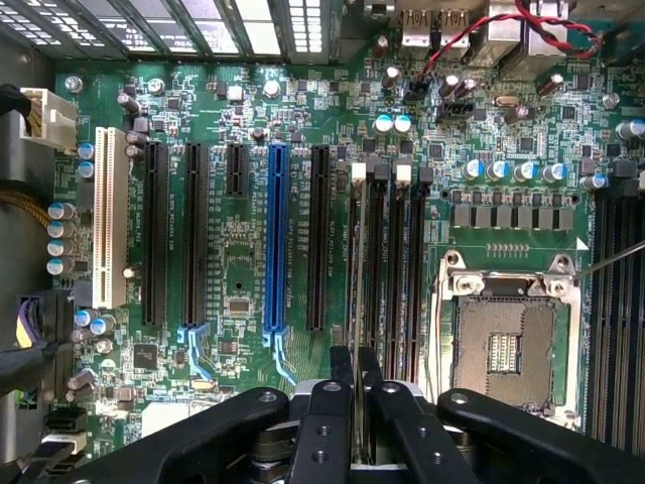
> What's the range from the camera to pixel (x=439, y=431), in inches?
approx. 3.3in
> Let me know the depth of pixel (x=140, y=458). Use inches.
approx. 3.0in
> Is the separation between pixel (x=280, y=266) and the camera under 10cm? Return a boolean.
false
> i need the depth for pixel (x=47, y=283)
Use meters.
approx. 0.202m
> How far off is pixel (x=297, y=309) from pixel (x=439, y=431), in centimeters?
approx. 12.4cm
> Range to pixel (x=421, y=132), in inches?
approx. 7.9in
